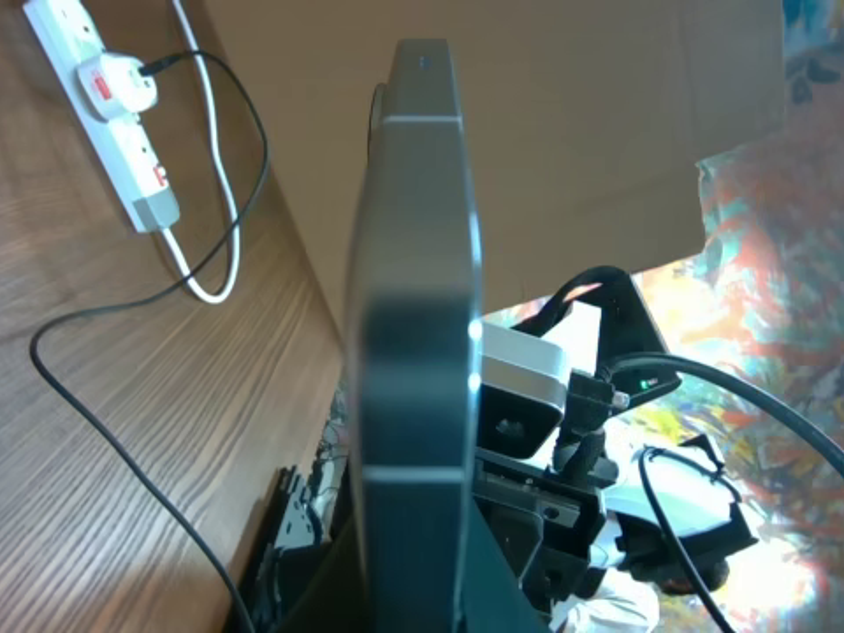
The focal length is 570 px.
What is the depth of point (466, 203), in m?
0.058
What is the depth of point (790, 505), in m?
2.861
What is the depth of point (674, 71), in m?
0.832
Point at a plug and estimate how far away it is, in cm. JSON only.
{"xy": [120, 88], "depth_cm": 46.5}
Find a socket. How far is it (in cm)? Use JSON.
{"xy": [123, 146], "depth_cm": 49.8}
